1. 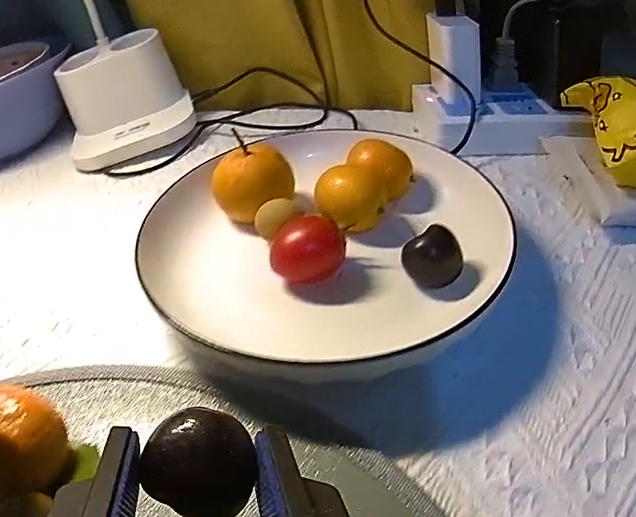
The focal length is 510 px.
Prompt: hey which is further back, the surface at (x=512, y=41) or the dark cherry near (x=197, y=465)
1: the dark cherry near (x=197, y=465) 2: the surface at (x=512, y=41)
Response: 2

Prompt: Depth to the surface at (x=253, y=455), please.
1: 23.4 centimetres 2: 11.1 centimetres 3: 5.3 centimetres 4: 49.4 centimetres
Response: 2

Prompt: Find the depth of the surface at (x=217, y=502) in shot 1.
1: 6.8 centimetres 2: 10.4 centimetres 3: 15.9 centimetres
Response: 2

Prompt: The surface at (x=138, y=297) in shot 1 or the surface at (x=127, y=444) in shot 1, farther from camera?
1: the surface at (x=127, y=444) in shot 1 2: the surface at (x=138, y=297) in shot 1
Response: 2

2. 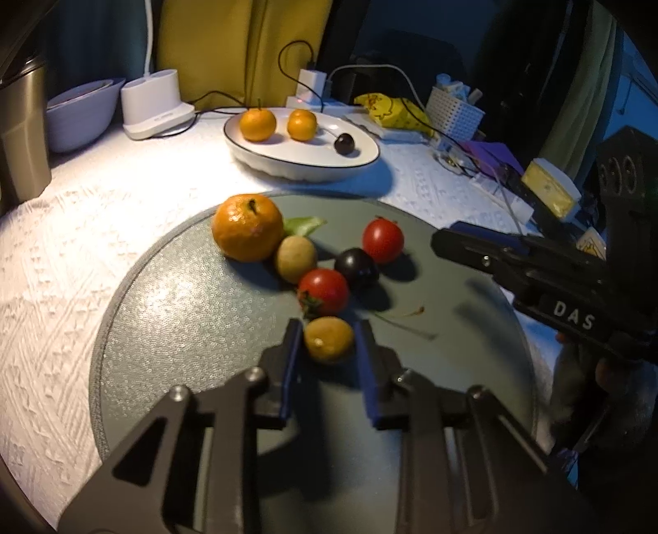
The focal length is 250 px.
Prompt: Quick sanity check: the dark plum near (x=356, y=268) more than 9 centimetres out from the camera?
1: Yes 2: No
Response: 1

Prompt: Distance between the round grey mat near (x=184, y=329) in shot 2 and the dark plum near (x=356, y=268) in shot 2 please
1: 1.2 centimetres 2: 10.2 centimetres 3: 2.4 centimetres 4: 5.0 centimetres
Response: 2

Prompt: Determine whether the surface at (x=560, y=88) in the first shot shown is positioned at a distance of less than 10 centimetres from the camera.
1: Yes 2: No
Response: 2

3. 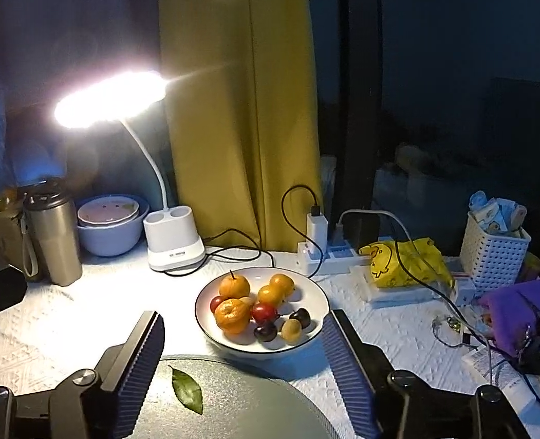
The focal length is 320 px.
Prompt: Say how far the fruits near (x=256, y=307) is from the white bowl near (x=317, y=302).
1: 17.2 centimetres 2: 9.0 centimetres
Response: 2

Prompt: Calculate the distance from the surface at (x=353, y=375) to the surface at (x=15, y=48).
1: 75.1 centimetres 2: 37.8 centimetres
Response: 1

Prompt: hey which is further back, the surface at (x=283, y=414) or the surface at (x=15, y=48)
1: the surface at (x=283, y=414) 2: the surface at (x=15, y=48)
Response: 2

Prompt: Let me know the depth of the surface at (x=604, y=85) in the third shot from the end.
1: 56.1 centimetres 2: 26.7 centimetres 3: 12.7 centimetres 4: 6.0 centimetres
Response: 2

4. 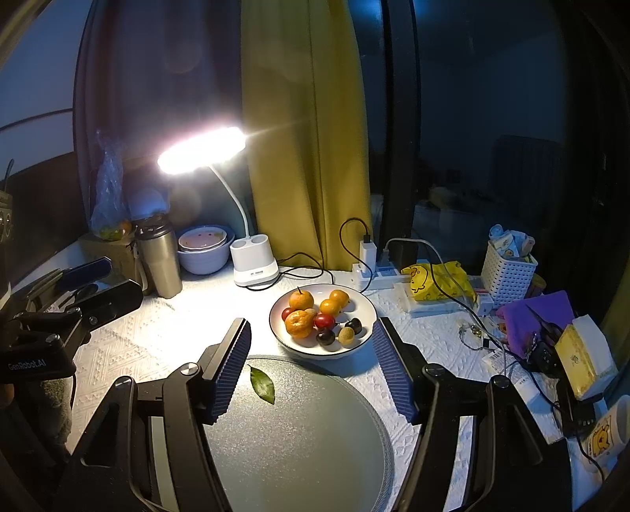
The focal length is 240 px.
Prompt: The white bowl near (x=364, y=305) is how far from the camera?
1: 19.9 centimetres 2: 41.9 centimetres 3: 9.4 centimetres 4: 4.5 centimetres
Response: 2

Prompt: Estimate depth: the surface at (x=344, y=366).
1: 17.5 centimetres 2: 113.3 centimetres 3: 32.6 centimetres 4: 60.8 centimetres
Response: 3

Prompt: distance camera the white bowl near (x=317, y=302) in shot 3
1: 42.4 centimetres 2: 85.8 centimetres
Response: 1

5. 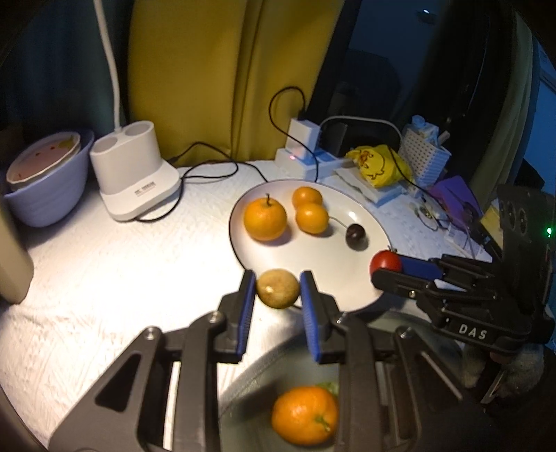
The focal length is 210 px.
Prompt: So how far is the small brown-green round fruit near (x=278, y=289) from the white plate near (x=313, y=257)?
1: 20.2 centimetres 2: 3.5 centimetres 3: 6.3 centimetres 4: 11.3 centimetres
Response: 4

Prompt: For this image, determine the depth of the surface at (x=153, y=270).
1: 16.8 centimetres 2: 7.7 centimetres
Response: 1

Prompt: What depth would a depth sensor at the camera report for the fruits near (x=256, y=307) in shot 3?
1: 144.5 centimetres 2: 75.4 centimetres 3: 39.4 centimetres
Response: 3

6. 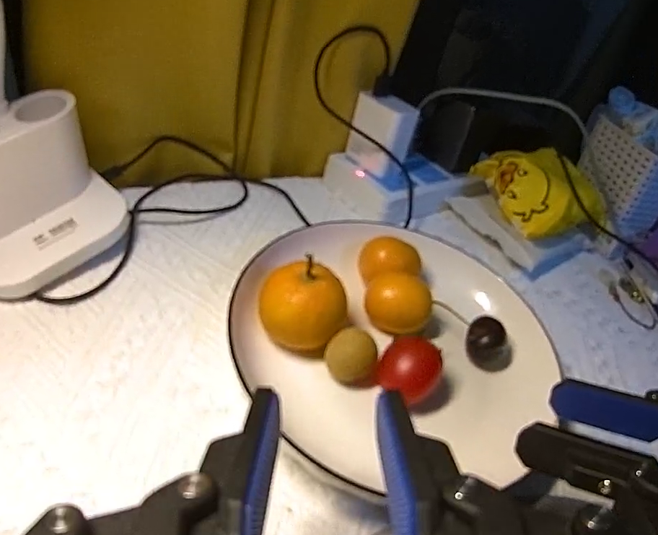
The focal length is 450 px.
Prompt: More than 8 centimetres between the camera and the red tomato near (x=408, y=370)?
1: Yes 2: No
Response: 1

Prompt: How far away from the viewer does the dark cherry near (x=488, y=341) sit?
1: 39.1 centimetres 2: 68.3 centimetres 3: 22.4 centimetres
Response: 3

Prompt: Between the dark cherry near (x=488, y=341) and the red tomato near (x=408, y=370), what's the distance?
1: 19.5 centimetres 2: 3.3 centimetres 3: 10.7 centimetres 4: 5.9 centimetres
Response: 4

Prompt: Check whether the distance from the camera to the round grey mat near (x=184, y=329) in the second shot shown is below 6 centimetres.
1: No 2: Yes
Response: 1

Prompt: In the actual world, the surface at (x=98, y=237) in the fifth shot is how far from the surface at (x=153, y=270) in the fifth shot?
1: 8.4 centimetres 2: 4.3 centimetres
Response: 1

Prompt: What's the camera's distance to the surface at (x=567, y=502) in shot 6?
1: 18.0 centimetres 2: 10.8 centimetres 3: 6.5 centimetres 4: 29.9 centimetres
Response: 1

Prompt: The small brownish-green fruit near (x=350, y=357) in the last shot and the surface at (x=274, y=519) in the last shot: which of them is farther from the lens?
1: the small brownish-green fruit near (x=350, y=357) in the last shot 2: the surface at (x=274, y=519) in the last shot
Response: 1

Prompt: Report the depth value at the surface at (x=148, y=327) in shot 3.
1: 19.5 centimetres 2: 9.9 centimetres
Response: 2

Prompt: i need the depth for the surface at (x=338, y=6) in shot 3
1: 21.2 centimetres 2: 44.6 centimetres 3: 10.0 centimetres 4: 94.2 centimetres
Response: 2

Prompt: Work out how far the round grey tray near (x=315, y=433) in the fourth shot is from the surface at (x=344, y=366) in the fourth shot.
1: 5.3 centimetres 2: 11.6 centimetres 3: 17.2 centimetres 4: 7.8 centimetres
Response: 2

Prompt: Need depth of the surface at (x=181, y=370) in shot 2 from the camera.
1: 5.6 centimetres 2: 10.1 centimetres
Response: 2

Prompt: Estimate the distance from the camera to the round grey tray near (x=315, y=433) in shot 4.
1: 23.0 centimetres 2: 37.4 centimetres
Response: 1

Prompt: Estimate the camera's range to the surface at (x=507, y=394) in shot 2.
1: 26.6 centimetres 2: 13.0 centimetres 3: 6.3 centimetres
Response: 2

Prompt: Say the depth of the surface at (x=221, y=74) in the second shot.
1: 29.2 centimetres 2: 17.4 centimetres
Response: 1

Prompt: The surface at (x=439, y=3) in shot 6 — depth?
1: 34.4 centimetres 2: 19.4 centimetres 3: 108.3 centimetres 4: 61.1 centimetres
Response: 1

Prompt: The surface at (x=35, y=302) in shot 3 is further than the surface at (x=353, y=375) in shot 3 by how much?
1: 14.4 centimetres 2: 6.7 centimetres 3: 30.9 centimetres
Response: 3

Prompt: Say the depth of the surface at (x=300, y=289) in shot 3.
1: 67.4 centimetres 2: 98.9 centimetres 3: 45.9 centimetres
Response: 3

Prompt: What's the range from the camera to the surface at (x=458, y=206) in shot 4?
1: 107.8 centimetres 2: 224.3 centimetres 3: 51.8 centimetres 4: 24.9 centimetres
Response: 3

